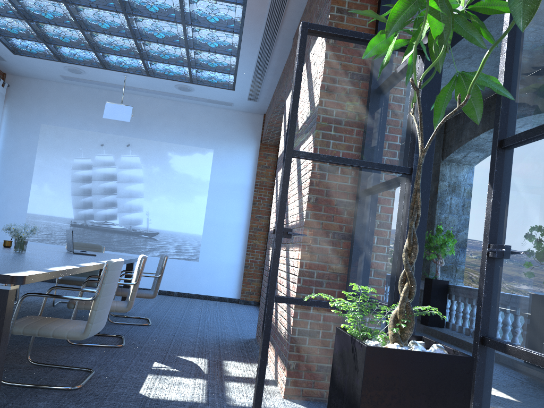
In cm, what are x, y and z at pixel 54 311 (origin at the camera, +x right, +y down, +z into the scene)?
(-287, 117, 624)

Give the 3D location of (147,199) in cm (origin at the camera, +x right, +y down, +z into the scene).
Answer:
(-253, -48, 961)

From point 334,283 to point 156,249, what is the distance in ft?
24.3

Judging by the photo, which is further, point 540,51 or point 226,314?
point 226,314

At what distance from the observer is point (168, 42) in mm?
6966

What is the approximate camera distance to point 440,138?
9.58m

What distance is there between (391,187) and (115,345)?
3.24 meters

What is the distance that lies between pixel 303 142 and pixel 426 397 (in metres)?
1.71

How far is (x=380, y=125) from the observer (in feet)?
9.13

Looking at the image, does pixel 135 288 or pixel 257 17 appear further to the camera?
pixel 257 17

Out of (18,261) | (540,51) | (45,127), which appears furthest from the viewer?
(45,127)

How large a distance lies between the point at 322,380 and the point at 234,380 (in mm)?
1531

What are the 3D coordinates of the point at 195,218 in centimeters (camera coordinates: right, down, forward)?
(-158, -9, 971)

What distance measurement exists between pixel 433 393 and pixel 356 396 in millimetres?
219

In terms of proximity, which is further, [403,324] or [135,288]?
[135,288]

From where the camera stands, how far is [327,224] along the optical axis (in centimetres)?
271

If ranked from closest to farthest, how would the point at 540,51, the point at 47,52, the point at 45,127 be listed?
the point at 540,51, the point at 47,52, the point at 45,127

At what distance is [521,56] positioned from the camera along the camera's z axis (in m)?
1.98

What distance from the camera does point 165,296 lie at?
9347 mm

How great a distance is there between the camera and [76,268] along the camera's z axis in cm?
366

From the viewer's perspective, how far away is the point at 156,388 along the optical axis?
354 cm

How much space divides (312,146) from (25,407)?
7.64 feet

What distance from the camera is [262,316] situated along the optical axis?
568 centimetres
